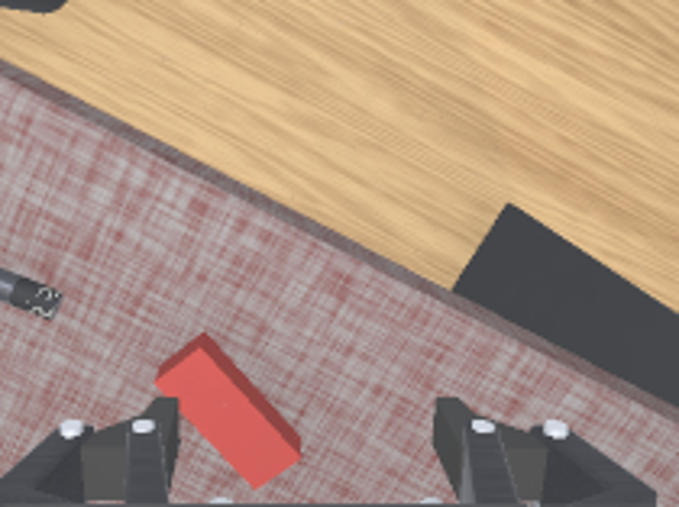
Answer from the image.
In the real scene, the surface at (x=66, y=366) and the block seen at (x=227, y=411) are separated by 6 cm, point to point.
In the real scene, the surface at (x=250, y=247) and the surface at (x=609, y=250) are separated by 102 cm, point to point.
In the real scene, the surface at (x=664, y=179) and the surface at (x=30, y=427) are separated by 107 cm, point to point.
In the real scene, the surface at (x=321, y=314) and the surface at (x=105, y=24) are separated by 88 cm, point to point.
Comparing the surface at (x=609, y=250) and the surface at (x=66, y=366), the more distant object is the surface at (x=609, y=250).
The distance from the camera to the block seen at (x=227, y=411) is 23 cm.
